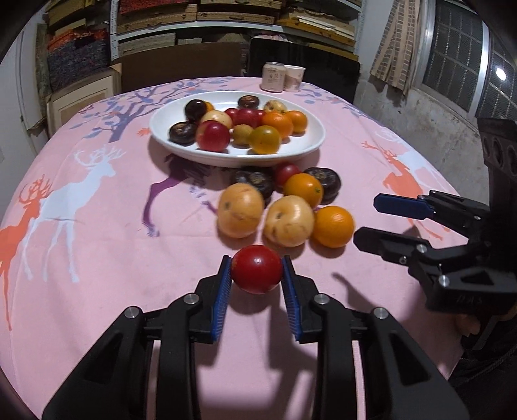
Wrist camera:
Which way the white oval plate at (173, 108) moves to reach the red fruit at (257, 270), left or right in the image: right.
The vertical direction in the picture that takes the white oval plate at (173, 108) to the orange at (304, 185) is down.
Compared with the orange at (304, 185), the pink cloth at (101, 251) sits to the left in the photo.
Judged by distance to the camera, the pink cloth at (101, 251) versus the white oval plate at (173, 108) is closer.
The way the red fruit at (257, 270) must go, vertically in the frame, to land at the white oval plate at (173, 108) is up.
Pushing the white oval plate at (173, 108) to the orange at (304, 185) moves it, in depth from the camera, closer
